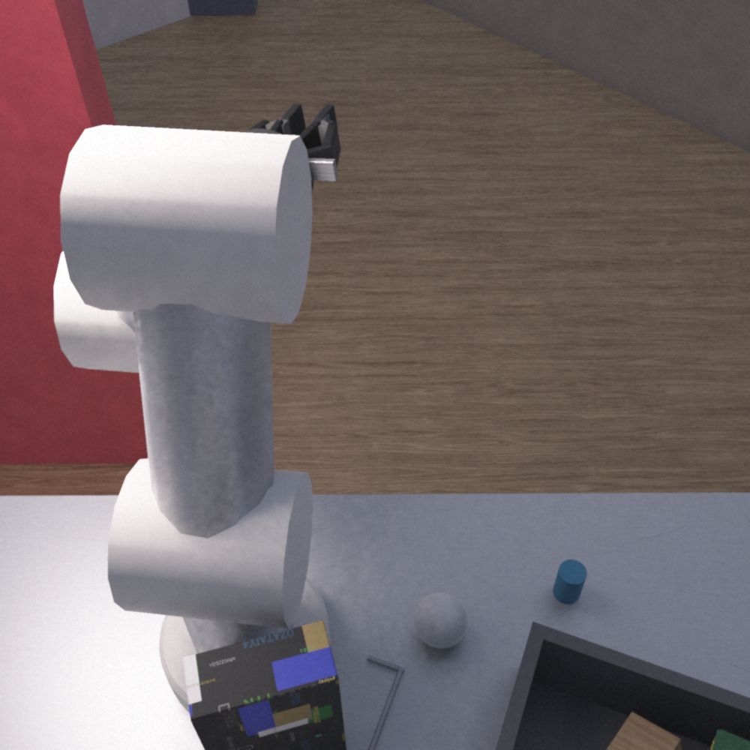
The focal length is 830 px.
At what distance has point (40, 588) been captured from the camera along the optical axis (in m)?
0.712

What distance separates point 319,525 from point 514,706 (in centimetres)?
25.2

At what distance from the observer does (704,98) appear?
2692 mm

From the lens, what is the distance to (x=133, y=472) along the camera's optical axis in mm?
532

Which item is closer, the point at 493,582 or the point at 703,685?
the point at 703,685

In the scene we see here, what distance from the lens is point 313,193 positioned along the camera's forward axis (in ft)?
8.360

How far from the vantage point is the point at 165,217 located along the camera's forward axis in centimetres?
40.8

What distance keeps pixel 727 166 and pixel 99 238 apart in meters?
2.597

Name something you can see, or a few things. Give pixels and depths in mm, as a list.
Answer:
- cylinder (569, 581): 672 mm

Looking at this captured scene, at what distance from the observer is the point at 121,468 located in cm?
185.2

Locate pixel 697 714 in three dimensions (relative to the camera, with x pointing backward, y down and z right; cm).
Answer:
(-58.8, 24.0, 22.9)

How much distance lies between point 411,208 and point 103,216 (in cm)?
213.5

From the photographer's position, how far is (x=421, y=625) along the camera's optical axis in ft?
2.137

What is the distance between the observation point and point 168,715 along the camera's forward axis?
2.093 feet

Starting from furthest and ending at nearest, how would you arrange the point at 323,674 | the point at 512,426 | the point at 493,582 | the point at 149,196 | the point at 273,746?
the point at 512,426
the point at 493,582
the point at 273,746
the point at 323,674
the point at 149,196

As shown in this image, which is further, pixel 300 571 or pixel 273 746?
pixel 300 571

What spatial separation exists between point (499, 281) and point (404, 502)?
157.0cm

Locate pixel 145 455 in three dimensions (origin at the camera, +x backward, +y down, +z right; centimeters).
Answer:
(-183.3, 17.8, -50.7)
